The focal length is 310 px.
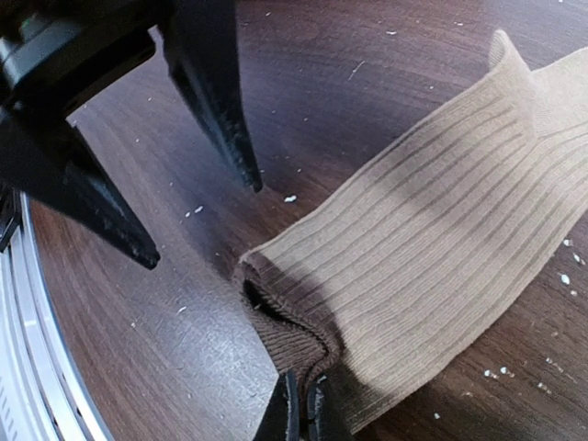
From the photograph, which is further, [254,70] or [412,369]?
[254,70]

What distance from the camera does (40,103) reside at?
0.08 metres

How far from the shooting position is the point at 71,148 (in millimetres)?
95

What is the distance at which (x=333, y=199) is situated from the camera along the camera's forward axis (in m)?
0.13

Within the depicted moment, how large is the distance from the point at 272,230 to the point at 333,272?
0.03 metres

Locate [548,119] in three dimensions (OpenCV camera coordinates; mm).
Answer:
(120, -47, 110)

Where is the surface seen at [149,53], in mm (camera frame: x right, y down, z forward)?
(-64, -71, 111)

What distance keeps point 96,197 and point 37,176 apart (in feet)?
0.07

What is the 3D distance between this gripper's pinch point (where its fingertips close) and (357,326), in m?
0.03

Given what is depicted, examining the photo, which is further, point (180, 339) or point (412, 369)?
point (180, 339)

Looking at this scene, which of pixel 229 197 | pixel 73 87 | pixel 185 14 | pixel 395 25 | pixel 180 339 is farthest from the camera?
pixel 395 25

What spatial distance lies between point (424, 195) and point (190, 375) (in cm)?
12.4

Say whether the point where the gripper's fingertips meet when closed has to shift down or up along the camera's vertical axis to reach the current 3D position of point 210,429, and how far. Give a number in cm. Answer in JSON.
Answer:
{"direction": "down", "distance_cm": 3.2}

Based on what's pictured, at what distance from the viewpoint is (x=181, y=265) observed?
0.14m

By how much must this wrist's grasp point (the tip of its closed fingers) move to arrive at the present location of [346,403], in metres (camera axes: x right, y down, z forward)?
(0.015, 0.009, 0.001)

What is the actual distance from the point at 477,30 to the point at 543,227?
137 millimetres

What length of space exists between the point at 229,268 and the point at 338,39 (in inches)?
6.32

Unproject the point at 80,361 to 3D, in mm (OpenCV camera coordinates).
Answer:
(-129, 85, 140)

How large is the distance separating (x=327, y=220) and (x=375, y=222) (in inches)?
0.78

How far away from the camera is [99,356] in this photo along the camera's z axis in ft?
0.45

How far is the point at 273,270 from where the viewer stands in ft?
0.41

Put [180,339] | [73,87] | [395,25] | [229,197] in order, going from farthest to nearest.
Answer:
[395,25], [229,197], [180,339], [73,87]

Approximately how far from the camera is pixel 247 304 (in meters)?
0.12

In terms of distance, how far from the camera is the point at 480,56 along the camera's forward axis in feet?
0.46

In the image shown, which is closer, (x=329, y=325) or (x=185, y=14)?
(x=185, y=14)

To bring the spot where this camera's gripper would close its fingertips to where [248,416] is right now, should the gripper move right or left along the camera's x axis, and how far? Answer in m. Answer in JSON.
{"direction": "left", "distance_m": 0.021}

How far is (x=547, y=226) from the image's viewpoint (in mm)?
95
